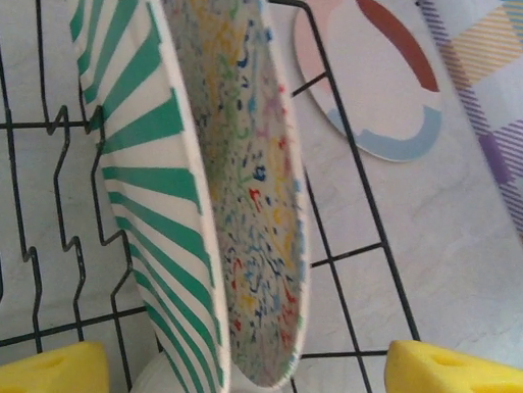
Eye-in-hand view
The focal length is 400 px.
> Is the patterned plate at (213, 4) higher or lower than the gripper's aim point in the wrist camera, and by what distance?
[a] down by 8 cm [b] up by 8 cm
[b] up by 8 cm
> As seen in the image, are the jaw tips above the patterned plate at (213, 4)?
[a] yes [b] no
[b] no
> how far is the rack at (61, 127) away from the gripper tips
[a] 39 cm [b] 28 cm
[b] 28 cm
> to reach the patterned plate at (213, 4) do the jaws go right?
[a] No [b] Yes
[a] No
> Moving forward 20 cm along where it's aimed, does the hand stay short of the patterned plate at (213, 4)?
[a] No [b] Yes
[a] No
